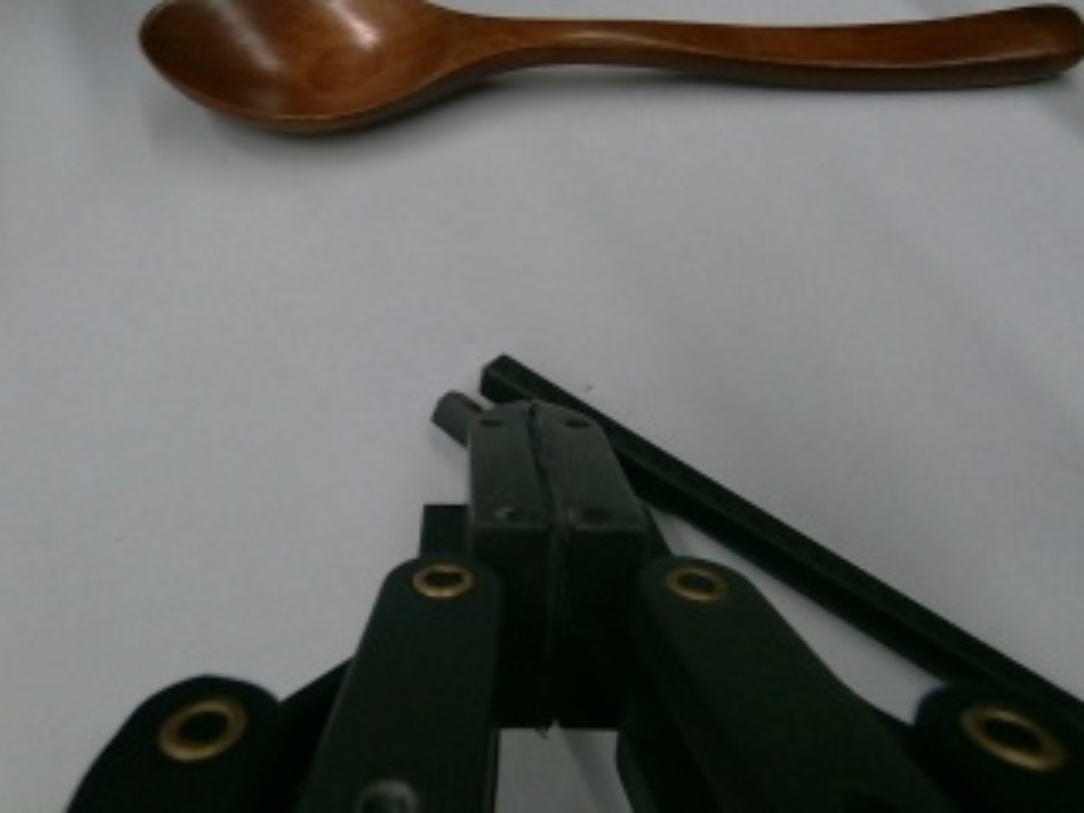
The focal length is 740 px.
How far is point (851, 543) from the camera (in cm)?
10.5
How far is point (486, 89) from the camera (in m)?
0.16
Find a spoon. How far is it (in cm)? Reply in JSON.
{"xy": [313, 66], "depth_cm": 14.8}
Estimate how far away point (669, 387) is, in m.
0.12
